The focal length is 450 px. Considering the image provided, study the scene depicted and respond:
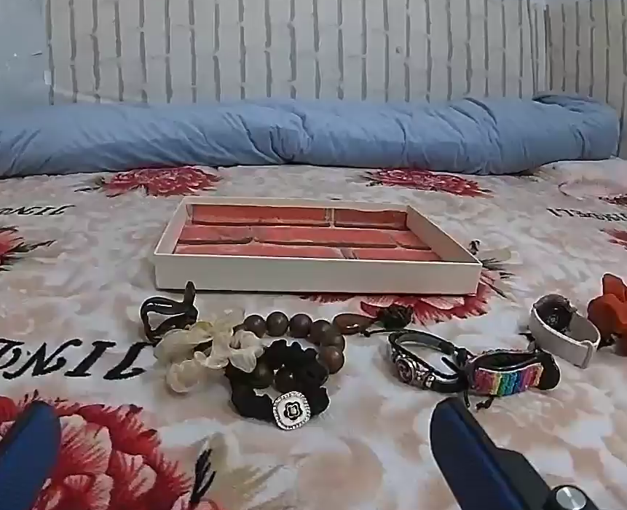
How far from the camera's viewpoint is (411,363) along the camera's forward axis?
310 millimetres

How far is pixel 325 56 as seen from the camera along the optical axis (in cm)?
139.2

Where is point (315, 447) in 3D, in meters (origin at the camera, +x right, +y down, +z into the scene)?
(0.004, 0.108, 0.237)

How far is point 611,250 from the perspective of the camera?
620 millimetres

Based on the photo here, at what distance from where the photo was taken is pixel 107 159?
37.59 inches

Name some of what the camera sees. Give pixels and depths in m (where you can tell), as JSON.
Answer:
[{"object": "white tray", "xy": [316, 275], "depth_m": 0.421}, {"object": "brown bead bracelet", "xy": [301, 328]}, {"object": "dark bracelet", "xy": [418, 364]}, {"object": "cream scrunchie", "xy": [203, 352], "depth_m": 0.280}, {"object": "charm", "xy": [292, 411], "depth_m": 0.258}, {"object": "rolled blue quilt", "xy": [280, 135], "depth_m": 1.033}]

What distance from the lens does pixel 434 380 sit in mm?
299

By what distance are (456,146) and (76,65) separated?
3.898 ft

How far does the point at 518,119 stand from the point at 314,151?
0.596 metres

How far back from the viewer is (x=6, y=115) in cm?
97.2

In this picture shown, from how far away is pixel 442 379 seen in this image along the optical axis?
0.985ft

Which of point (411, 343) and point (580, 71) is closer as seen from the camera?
point (411, 343)

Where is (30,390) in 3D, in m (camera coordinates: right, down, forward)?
(-0.190, 0.092, 0.252)

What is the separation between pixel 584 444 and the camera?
9.03 inches

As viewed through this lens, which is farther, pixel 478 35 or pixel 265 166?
pixel 478 35

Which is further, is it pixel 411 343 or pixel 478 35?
pixel 478 35

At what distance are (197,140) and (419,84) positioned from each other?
867mm

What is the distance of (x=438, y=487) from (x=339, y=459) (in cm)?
5.7
